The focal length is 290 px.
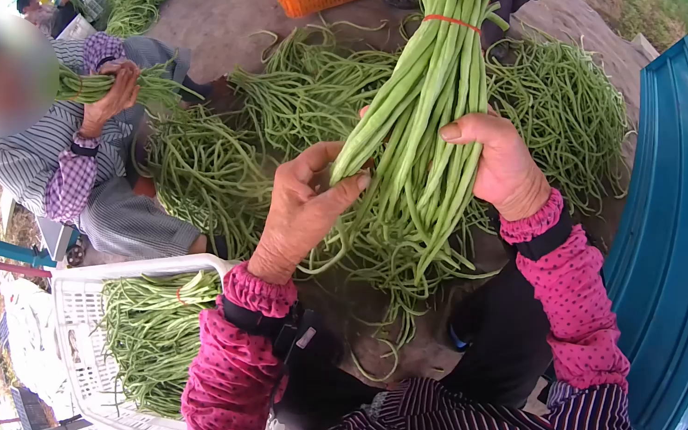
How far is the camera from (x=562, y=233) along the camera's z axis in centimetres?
21.3

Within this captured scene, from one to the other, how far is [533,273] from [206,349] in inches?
13.39

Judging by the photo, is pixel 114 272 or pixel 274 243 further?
pixel 114 272

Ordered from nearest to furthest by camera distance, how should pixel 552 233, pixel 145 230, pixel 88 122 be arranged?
pixel 552 233 → pixel 88 122 → pixel 145 230

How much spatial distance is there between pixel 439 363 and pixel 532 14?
1415 millimetres

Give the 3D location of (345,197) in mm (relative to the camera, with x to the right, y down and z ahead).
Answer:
(2, -15, 240)

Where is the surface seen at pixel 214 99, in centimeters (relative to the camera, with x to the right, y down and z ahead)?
(-44.5, -39.6, 85.0)

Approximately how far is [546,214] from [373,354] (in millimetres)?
586

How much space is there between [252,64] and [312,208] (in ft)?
2.94

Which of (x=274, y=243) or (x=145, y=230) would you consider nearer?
(x=274, y=243)

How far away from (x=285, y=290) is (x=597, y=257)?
1.057 feet

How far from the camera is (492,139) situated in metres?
0.19

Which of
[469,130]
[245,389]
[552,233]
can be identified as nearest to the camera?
[469,130]

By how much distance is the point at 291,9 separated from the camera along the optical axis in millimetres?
825

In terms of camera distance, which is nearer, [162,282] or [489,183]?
[489,183]

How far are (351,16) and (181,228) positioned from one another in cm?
98.4

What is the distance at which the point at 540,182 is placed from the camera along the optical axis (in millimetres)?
212

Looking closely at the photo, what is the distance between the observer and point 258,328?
0.25 metres

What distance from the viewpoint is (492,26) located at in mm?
714

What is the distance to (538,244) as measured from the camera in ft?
0.74

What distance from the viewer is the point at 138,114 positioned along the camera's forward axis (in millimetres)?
641

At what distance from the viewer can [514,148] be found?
0.19 metres

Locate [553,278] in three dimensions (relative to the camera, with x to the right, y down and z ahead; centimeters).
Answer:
(20.1, 6.3, 21.6)
